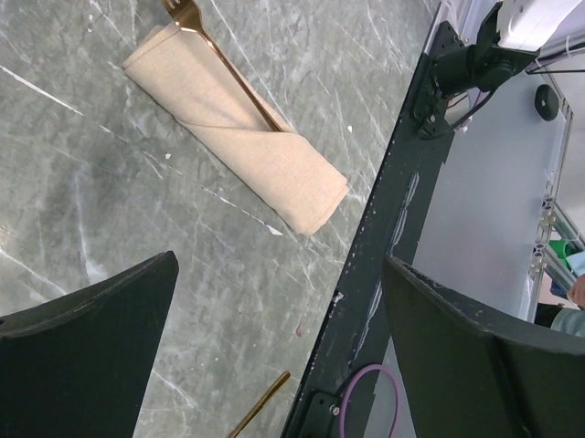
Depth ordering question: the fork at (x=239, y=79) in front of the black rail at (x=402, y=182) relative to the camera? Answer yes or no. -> yes
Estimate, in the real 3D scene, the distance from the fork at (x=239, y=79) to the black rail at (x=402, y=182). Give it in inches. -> It comes to 11 in.
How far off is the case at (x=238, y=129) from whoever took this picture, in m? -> It's roughly 0.35 m from the lens.
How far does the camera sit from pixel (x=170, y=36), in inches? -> The camera is 12 in from pixel (x=170, y=36).
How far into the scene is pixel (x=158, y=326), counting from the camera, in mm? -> Estimated at 132 mm.
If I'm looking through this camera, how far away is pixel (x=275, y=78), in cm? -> The camera is 41 cm from pixel (x=275, y=78).
